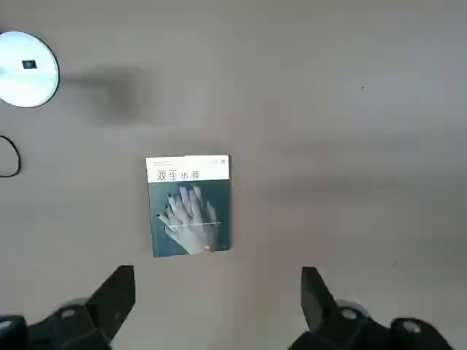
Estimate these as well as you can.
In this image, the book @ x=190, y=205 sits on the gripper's left.
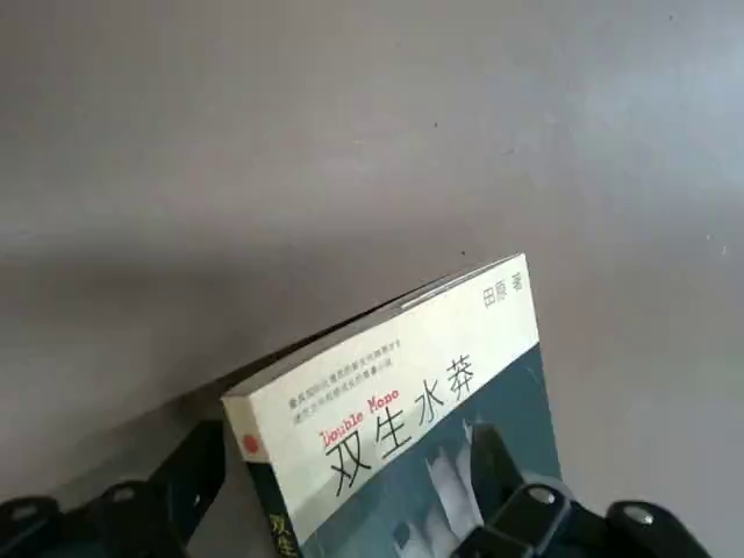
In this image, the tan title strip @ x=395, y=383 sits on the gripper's right.
